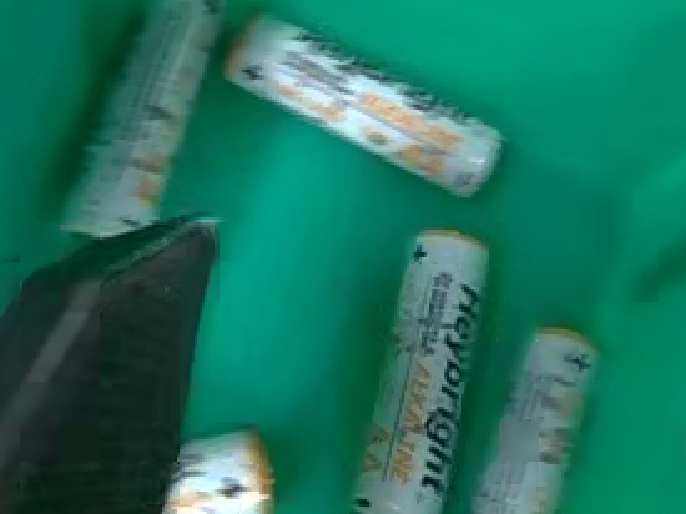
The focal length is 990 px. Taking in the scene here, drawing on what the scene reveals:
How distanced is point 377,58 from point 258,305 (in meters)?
0.05

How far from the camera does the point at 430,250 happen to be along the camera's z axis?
17.7 cm

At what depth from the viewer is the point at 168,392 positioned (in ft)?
0.28

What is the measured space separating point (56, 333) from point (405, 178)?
11.9 cm

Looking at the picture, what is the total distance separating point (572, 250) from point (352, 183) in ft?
0.15

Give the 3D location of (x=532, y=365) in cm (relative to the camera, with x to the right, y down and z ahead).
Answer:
(3.4, 1.9, 17.7)

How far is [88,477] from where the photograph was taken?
2.78 inches

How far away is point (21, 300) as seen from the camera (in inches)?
3.03

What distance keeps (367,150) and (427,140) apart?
12mm

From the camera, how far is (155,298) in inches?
3.38

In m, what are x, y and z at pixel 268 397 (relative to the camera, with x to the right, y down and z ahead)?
(-0.012, 0.024, 0.172)

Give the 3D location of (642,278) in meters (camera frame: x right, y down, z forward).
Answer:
(0.054, 0.004, 0.175)

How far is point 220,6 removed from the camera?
178 mm

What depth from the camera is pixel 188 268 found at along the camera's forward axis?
0.309ft

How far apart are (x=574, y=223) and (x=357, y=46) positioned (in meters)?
0.05

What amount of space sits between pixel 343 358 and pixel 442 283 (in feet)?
0.07

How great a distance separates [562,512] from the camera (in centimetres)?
17.2

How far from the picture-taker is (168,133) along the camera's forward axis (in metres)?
0.17
